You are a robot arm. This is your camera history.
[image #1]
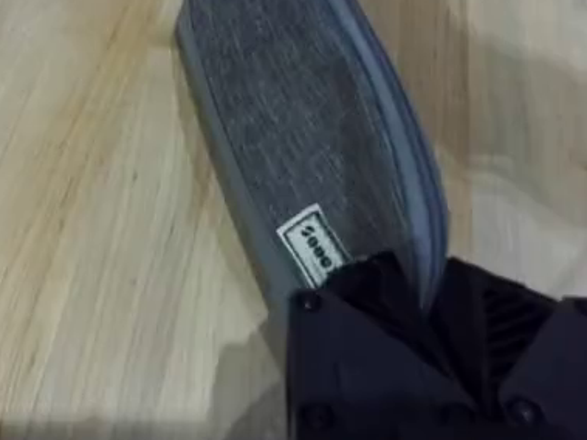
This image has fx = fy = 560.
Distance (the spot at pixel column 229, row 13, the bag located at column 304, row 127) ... 6.7 cm
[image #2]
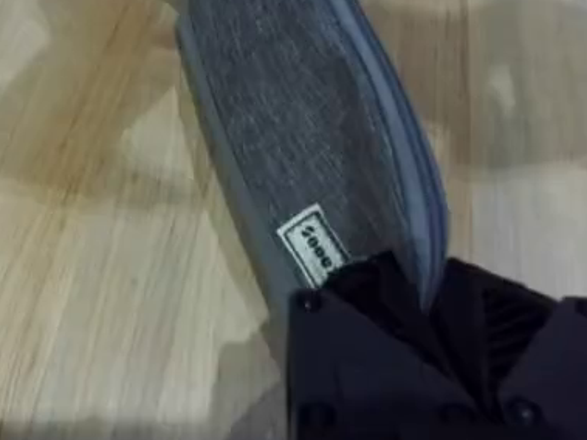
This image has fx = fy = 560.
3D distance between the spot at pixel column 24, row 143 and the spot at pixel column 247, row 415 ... 15.8 cm
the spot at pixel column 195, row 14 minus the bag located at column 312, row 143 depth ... 5.4 cm
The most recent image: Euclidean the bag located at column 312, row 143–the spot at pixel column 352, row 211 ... 3.1 cm
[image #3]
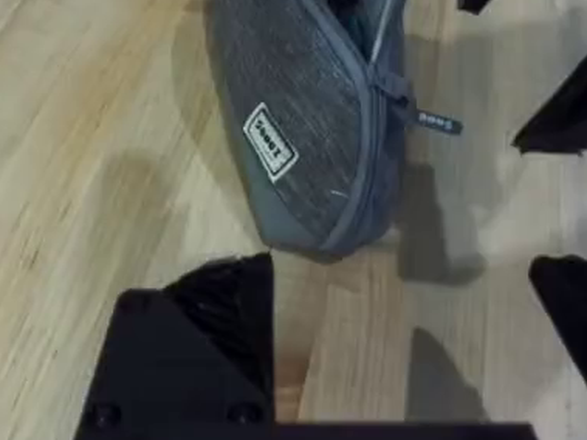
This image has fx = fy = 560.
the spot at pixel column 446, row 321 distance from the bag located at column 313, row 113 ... 13.5 cm
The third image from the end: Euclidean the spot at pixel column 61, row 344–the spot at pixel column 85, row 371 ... 1.5 cm
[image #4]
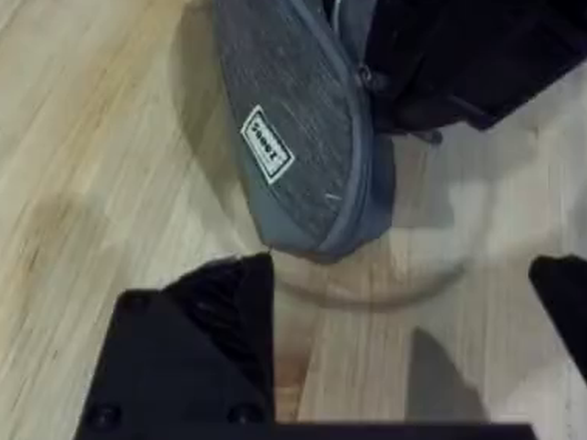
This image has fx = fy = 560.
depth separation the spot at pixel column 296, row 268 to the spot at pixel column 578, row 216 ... 6.0 cm
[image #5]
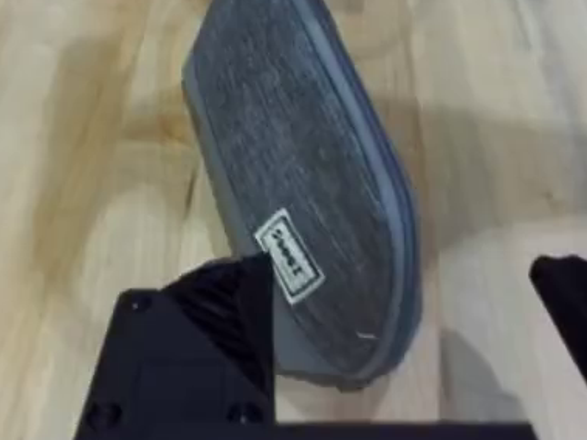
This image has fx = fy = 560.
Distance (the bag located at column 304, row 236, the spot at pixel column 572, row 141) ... 23.0 cm
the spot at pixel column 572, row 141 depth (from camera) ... 36.8 cm
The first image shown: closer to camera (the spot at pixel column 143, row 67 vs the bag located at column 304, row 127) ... the bag located at column 304, row 127
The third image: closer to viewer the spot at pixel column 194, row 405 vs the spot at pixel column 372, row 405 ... the spot at pixel column 194, row 405
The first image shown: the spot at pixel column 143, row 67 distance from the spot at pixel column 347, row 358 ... 21.8 cm
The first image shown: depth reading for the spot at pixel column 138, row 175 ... 26.2 cm
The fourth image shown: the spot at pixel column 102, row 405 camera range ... 10.7 cm
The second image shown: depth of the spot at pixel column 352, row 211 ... 21.1 cm
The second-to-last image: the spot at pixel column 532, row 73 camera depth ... 20.7 cm
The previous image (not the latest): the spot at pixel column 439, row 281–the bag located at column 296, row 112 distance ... 12.6 cm
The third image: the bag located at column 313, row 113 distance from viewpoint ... 26.6 cm
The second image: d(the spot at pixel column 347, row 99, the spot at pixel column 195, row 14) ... 10.9 cm
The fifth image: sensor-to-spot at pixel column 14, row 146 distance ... 30.8 cm
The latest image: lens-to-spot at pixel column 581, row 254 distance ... 32.0 cm
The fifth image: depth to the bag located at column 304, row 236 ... 22.9 cm
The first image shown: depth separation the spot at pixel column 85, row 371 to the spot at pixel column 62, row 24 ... 6.8 cm
